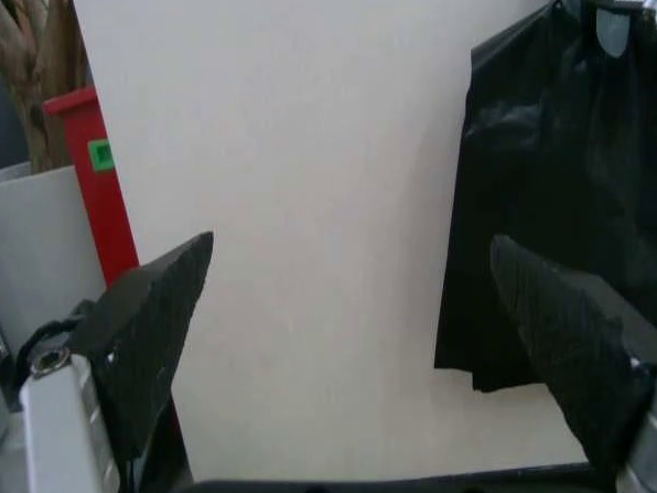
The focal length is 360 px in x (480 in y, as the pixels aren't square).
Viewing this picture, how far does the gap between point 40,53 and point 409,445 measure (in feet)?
3.089

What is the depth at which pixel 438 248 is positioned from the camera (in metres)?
0.494

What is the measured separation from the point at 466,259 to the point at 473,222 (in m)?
0.035

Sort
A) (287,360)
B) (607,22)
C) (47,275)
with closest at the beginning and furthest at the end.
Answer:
(607,22) → (287,360) → (47,275)

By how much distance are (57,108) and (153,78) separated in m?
0.282

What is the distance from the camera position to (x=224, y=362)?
551 millimetres

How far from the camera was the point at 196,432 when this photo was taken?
23.13 inches

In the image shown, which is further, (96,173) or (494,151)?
(96,173)

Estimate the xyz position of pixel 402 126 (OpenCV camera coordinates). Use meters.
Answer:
(0.095, -0.114, 0.454)

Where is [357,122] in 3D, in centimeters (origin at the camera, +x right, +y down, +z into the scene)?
(3.8, -11.7, 45.5)

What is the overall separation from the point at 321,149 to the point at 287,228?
9.4 centimetres

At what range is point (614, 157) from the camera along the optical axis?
0.396 metres

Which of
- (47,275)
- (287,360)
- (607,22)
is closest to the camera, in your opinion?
(607,22)

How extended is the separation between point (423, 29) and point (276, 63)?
0.591ft

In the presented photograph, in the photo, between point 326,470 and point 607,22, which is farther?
point 326,470

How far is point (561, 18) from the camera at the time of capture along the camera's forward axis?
36.7cm

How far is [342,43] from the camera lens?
432 mm

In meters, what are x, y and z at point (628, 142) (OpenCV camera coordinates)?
(0.331, -0.086, 0.396)

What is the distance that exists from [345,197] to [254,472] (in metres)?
0.388

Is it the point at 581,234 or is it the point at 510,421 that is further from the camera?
the point at 510,421

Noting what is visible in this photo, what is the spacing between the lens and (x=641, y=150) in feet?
1.313

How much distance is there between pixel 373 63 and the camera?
0.436 meters

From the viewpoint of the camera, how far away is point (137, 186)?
19.03 inches
